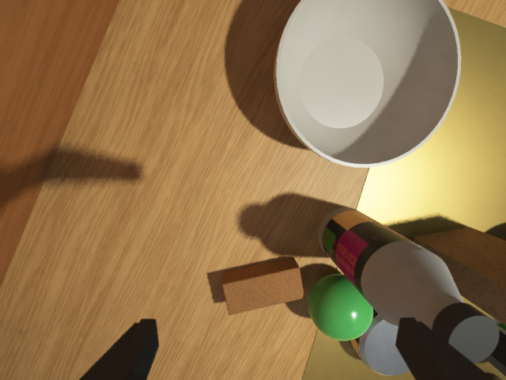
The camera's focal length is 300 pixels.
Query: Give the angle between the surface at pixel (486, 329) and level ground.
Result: 0 deg.
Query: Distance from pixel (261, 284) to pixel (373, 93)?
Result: 23.0 cm.
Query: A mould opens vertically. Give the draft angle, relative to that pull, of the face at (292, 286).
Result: 90 deg.
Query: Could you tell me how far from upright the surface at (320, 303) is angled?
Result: 25 deg.
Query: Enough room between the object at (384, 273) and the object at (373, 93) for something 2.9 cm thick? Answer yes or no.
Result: Yes.
